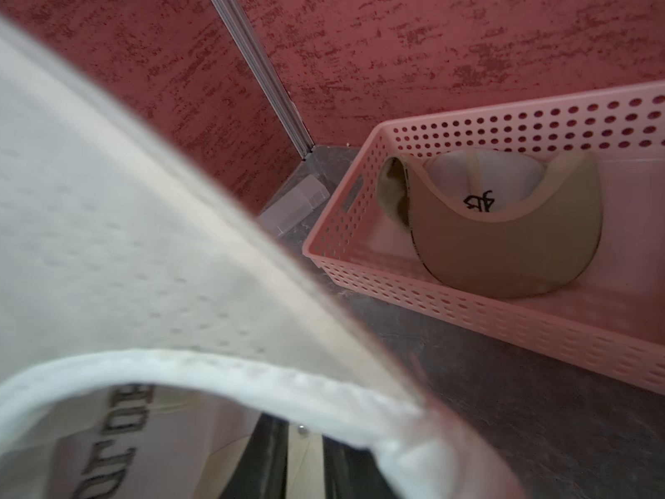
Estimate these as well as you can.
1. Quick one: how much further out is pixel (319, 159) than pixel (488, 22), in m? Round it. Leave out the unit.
0.30
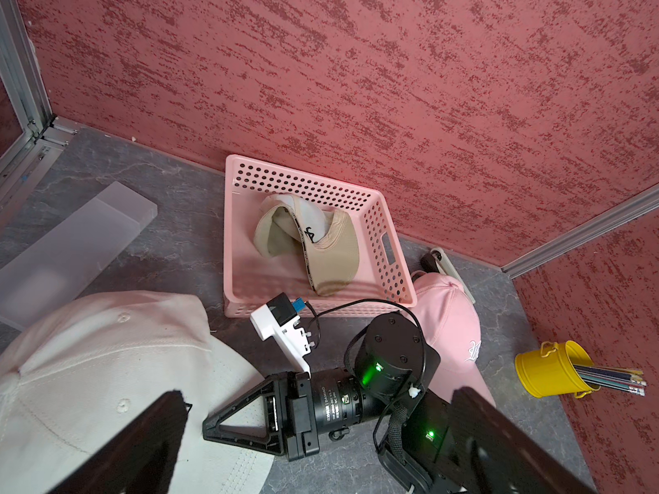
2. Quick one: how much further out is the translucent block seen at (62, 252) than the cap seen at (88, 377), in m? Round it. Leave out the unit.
0.12
